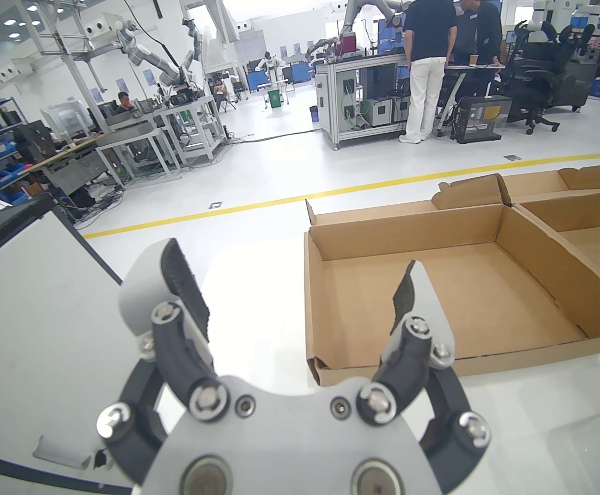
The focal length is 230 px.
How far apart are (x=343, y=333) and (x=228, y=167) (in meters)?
3.38

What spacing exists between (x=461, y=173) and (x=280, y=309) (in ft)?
8.10

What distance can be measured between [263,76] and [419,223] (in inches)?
279.62

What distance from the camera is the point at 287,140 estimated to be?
11.909 feet

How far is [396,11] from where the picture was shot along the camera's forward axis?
2395 millimetres

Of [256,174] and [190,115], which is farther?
[190,115]

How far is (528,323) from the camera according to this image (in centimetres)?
24.7

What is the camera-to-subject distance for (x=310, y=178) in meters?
2.48

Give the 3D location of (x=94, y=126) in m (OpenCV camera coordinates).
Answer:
(-3.181, -1.987, 3.367)

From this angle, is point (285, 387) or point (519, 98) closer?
point (285, 387)

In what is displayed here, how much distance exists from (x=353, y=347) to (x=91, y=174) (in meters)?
4.24

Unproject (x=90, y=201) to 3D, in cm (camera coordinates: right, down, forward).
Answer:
(-280.3, -67.6, 296.1)

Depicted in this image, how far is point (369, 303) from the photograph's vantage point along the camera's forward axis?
0.31 metres

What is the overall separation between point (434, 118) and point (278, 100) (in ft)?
13.51

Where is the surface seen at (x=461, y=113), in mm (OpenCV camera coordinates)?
(1942, -1571, 2434)

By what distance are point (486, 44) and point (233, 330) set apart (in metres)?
3.67

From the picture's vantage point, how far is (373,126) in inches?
114.08

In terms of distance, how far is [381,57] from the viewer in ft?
7.85

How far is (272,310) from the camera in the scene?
0.35 meters

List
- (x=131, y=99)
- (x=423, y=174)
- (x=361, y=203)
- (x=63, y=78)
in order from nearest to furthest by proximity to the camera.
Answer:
(x=361, y=203), (x=423, y=174), (x=63, y=78), (x=131, y=99)

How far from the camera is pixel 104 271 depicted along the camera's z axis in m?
0.47

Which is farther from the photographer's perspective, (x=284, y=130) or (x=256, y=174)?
(x=284, y=130)

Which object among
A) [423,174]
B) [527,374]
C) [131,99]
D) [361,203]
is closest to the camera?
[527,374]
